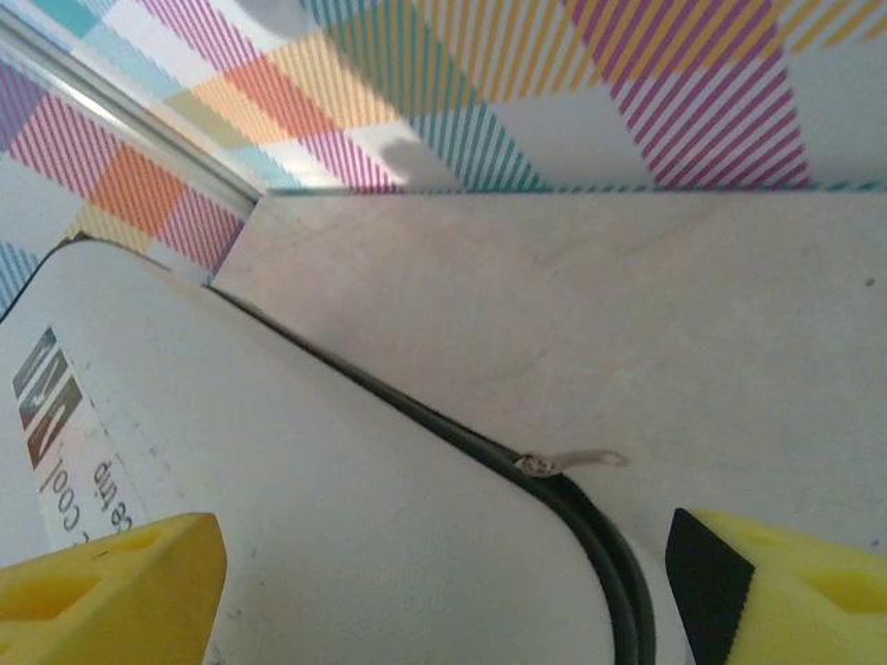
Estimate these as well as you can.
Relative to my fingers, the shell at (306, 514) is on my left.
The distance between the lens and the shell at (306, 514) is 4.7 inches.
